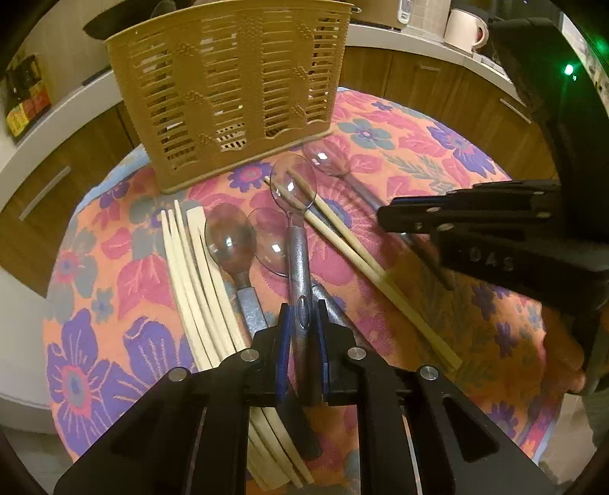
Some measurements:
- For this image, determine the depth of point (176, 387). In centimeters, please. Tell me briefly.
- The range from the camera to point (176, 387) is 5.7 centimeters.
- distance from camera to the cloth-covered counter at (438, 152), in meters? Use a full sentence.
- The distance from the camera to the cloth-covered counter at (438, 152) is 0.232 meters.
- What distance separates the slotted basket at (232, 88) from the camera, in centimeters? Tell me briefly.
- The depth of the slotted basket at (232, 88) is 13.1 centimeters.
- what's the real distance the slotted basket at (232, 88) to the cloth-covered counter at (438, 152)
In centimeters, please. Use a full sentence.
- The distance separating the slotted basket at (232, 88) and the cloth-covered counter at (438, 152) is roughly 23.7 centimeters.
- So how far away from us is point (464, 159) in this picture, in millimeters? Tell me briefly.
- The camera is separated from point (464, 159) by 234 millimeters.
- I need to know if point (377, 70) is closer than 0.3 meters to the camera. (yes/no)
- No.
